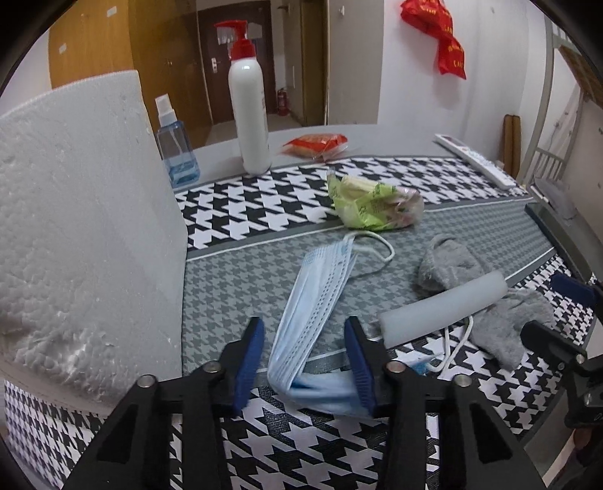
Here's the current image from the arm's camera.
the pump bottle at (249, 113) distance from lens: 207mm
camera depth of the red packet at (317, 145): 280mm
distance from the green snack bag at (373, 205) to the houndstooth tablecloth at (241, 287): 122mm
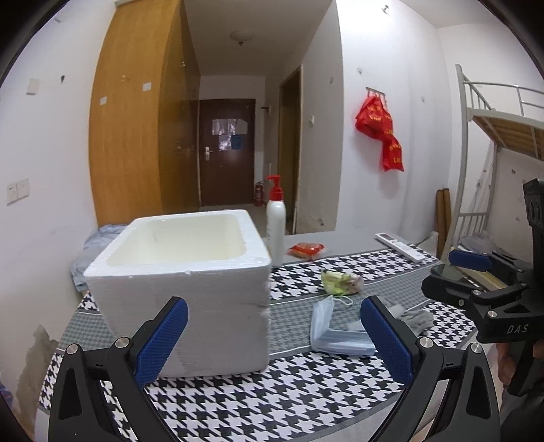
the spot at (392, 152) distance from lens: 1341mm
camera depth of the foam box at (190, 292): 158mm
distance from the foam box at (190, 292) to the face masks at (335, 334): 188mm
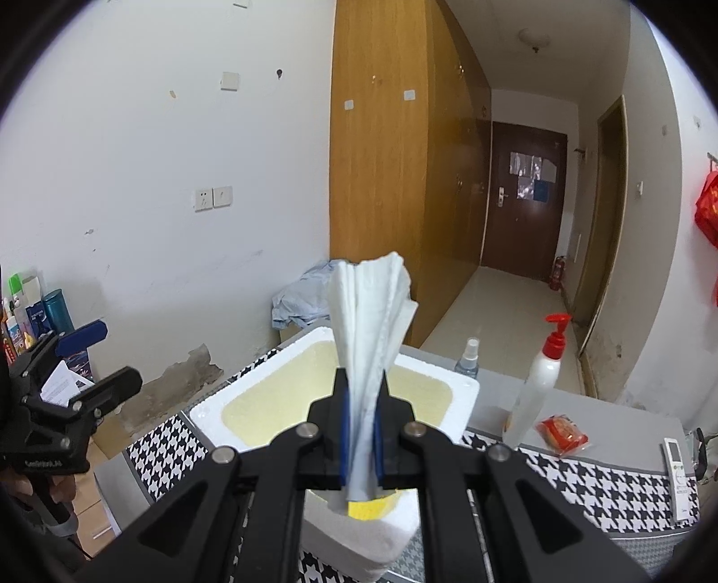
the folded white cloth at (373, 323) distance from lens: 113mm
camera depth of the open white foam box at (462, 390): 210mm
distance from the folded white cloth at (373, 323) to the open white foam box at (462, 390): 142mm
